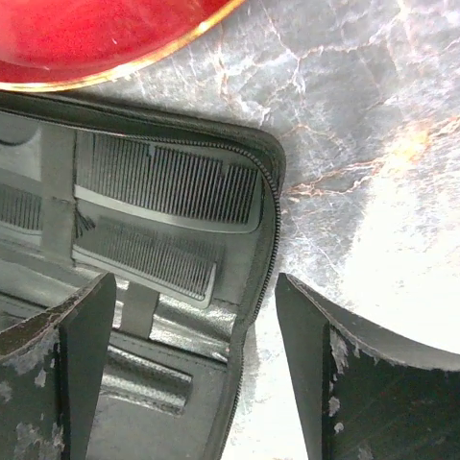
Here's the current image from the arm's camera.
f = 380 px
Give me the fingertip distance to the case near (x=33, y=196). 108 mm.
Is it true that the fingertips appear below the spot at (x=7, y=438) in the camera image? No.
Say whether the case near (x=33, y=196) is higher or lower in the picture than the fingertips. Higher.
